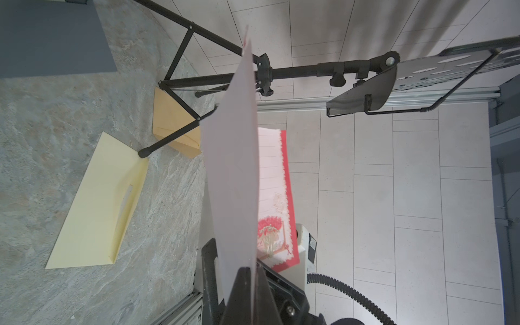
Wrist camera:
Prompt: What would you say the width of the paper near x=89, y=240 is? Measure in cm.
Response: approximately 10.9 centimetres

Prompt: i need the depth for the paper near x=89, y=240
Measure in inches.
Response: approximately 12.6 inches

